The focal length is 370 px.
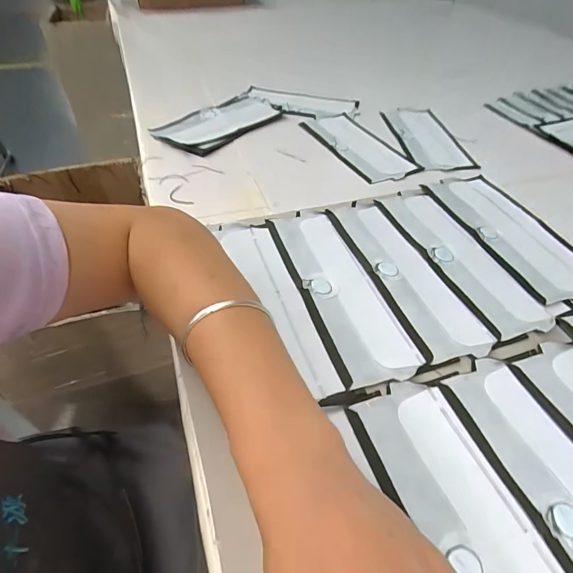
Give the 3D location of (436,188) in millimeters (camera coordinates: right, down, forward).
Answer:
(203, -130, 497)

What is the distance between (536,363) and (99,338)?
47.2 cm

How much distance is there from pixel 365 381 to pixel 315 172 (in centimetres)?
37.6

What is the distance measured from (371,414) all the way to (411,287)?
14.9 centimetres

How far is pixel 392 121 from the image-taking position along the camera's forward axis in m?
0.675

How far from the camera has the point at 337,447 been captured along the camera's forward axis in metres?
0.180

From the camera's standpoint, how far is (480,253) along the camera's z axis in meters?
0.405

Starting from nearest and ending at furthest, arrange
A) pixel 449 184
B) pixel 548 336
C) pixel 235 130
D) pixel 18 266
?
pixel 18 266 → pixel 548 336 → pixel 449 184 → pixel 235 130

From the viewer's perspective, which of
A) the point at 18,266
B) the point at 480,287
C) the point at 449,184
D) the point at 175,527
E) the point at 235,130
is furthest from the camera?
the point at 235,130

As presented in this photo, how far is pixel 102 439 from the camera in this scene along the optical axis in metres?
0.439

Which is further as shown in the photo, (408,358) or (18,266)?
(408,358)

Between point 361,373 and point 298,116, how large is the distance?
54.7cm

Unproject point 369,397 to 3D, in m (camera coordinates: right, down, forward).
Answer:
(0.066, 0.089, 0.284)

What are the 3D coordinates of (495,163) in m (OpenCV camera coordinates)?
(0.327, -0.191, 0.578)

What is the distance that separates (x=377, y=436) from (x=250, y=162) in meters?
0.459

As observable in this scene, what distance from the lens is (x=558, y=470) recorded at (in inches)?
9.65

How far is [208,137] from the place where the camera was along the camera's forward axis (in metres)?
0.639

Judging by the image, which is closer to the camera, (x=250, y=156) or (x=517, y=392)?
(x=517, y=392)

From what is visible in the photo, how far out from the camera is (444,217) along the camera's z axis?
0.451 meters

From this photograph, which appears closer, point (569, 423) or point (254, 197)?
point (569, 423)

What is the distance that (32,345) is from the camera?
428mm

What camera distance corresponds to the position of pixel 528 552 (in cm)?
20.8

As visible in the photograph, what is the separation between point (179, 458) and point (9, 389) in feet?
0.725
